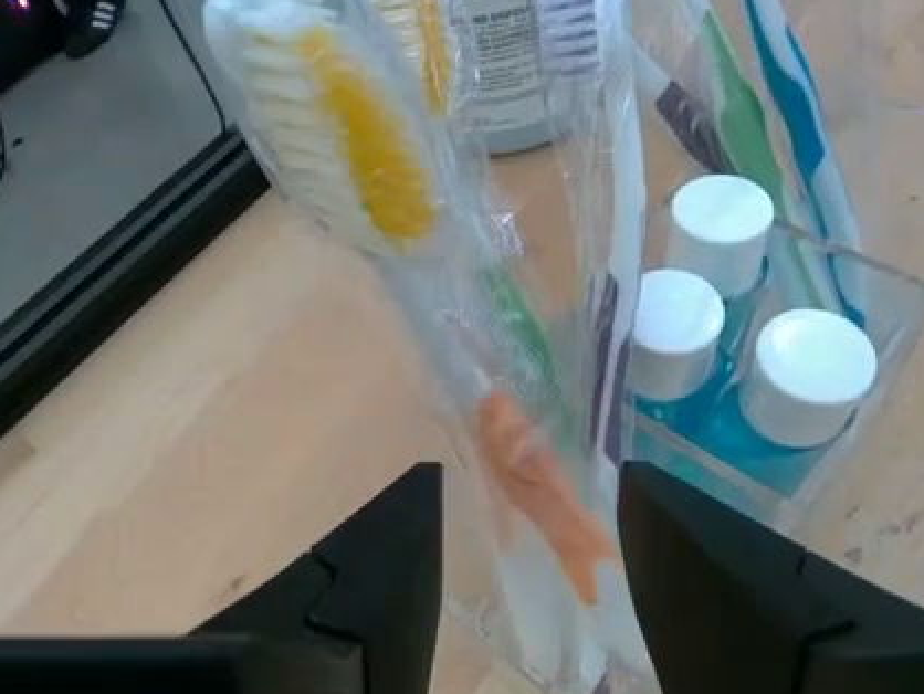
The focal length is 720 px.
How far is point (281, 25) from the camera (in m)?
0.066
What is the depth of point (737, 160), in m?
0.180
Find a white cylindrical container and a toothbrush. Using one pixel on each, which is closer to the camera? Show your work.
White cylindrical container: pixel (805, 385), depth ~ 13.7 cm
Toothbrush: pixel (788, 74), depth ~ 16.3 cm
Depths: 13.7 < 16.3
Closer to the camera: white cylindrical container
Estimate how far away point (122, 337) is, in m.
0.297
